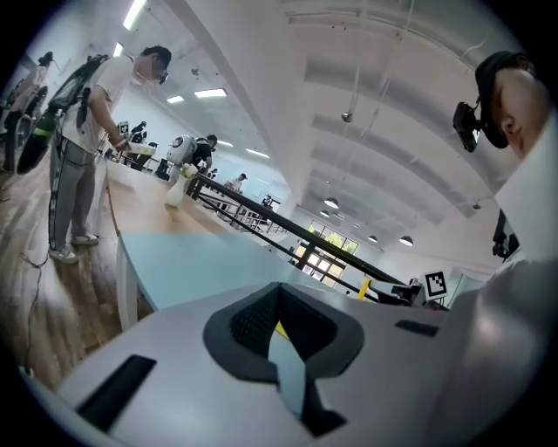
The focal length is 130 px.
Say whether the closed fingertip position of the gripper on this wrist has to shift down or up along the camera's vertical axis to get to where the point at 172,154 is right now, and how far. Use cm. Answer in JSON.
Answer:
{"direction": "up", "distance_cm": 95.8}

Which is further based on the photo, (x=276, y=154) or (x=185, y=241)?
(x=276, y=154)

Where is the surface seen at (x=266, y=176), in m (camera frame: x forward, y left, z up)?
(5.511, 0.538, 1.905)

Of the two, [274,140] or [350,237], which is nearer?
[274,140]

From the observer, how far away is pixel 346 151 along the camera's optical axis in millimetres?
3356

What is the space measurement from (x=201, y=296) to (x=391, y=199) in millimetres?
5562

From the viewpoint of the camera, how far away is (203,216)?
937mm

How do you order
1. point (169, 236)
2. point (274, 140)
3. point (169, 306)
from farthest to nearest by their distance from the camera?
point (274, 140), point (169, 236), point (169, 306)

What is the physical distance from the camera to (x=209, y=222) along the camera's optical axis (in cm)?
88.5

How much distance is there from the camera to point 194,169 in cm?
70.5

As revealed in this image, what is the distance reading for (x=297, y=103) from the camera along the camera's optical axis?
2107 mm

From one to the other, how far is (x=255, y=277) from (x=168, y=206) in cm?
72.0

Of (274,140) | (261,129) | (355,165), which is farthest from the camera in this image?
(355,165)

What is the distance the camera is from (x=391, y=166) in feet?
9.091

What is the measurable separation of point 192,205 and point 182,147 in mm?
1060

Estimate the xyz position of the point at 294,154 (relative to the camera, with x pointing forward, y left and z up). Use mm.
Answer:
(3396, -425, 1844)

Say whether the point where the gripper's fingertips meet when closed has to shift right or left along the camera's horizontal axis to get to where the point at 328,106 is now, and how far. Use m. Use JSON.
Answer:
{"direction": "right", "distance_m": 1.102}

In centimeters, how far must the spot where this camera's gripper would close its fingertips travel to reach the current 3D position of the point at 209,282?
34.8

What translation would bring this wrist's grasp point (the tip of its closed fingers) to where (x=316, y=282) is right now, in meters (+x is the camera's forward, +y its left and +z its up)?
(0.669, -0.229, -0.339)

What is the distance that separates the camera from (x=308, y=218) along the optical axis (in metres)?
6.709

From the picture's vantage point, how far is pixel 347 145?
3.148 meters

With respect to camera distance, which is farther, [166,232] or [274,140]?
[274,140]

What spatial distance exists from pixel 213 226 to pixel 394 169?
171.97 inches

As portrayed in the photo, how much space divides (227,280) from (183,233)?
328 mm

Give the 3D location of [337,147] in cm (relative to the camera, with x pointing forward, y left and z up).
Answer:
(340.7, -173.9, 217.8)

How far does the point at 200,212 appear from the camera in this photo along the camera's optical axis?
3.221 feet

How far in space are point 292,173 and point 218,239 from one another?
3.884 meters
